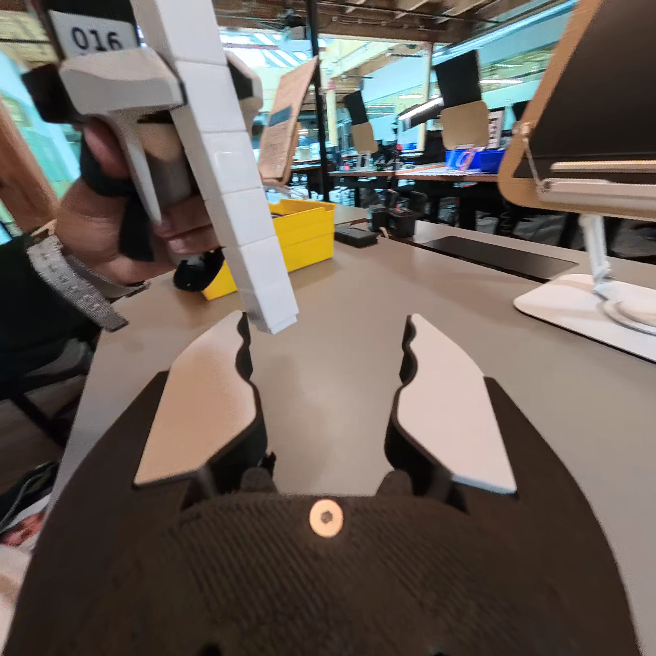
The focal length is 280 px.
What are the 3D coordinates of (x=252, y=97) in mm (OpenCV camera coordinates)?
(-28, -85, 101)

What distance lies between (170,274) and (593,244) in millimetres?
682

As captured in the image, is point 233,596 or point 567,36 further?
point 567,36

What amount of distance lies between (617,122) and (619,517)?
300mm

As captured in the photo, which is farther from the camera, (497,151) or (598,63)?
(497,151)

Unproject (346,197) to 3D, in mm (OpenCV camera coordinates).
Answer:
(313, -2229, 4706)

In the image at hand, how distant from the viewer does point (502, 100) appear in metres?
4.990

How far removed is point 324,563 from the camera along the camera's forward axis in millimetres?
45

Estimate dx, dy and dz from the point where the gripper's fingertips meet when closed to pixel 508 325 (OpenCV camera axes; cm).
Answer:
(21.1, 0.4, 17.6)

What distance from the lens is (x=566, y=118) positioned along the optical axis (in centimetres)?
26.1

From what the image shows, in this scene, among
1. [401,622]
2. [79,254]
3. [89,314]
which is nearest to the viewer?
[401,622]

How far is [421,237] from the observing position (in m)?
0.649

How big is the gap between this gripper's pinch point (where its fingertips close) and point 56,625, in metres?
0.123

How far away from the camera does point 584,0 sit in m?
0.261

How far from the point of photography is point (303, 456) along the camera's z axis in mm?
203

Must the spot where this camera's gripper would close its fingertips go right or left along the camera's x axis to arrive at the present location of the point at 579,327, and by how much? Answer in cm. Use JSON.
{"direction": "right", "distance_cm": 27.4}

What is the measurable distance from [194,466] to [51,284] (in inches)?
8.60

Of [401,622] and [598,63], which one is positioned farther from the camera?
[598,63]

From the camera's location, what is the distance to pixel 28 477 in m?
0.289

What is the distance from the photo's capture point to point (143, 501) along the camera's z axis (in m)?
0.056

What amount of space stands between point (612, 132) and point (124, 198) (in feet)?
1.234

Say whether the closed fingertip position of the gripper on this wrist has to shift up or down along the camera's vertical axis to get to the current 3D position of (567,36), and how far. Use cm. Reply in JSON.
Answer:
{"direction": "up", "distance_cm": 27.7}

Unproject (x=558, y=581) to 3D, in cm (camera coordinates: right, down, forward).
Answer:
(3.9, 4.3, 4.7)

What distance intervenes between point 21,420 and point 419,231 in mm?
1815

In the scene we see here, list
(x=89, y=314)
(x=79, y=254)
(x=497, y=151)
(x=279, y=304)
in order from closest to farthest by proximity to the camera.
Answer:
(x=279, y=304) < (x=79, y=254) < (x=89, y=314) < (x=497, y=151)

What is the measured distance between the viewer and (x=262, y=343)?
33.5 cm

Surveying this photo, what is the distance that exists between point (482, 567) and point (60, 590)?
68 mm
